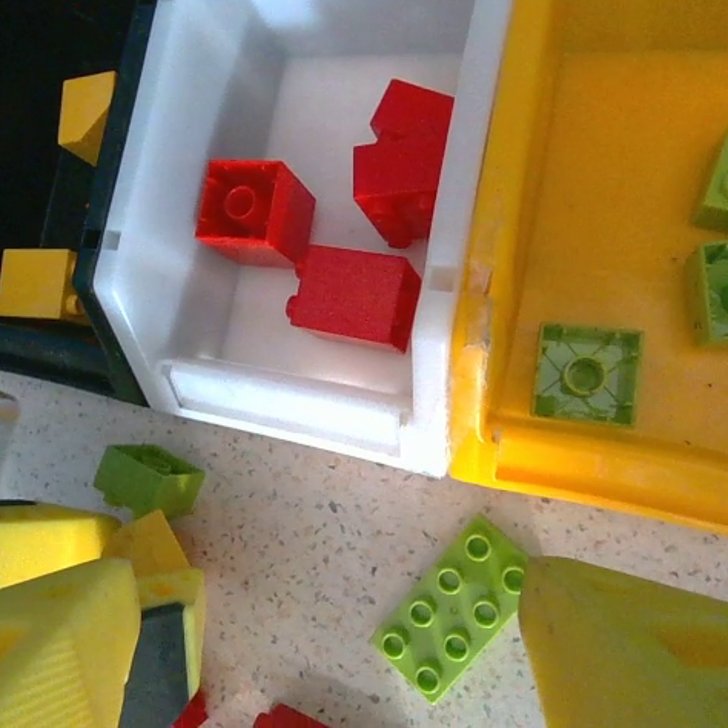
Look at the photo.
<question>The yellow bin at pixel (490, 373) would fall on which page of a book spread, right or left, if the image is printed mirrored?</question>
<answer>Left.</answer>
<question>From the middle of the image, which direction, right or left, should a sideways sweep go so that it meets the yellow bin at pixel (490, 373) on its way to the border?</question>
<answer>Right.</answer>
